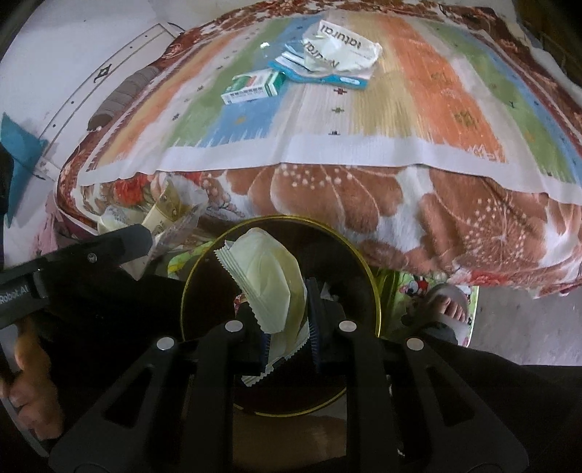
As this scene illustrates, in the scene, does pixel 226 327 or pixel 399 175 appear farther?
pixel 399 175

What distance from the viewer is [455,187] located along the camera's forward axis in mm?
181

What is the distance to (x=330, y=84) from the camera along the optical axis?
0.292 meters

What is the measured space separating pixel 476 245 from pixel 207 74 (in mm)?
674

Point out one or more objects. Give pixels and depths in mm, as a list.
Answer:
- blue-white plastic package (327, 54): 278 mm
- floral blanket (327, 203): 233 mm
- sandal (463, 330): 299 mm
- green-and-white box (254, 87): 301 mm
- flat pale-yellow packet (265, 280): 92 mm
- striped cloth (400, 91): 251 mm

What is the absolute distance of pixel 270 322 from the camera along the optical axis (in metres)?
0.082

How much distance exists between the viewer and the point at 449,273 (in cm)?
26.5

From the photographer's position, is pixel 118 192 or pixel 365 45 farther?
pixel 118 192

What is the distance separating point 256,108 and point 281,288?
1.004ft

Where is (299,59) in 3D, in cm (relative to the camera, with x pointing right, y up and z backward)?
(2.1, 31.1, -32.0)

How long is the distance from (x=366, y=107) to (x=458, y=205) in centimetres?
16.6

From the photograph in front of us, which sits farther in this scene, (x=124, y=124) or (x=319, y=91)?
(x=124, y=124)

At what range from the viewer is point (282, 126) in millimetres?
265

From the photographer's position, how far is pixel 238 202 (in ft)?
0.888

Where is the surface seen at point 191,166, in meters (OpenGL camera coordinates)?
(-0.135, 0.090, -0.285)

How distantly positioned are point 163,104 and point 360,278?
1.937 ft

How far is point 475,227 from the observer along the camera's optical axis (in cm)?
18.0

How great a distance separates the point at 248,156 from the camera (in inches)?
10.22
